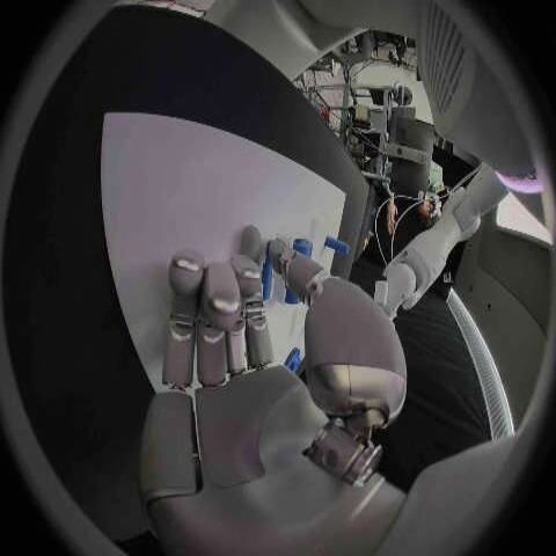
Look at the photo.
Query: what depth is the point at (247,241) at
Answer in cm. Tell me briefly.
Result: Along the camera's viewing axis, the point at (247,241) is 13.2 cm out.
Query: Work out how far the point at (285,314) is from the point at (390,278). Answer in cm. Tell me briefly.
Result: As the crow flies, the point at (285,314) to the point at (390,278) is 31.9 cm.
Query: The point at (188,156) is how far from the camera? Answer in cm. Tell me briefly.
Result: The point at (188,156) appears at a camera distance of 7.6 cm.
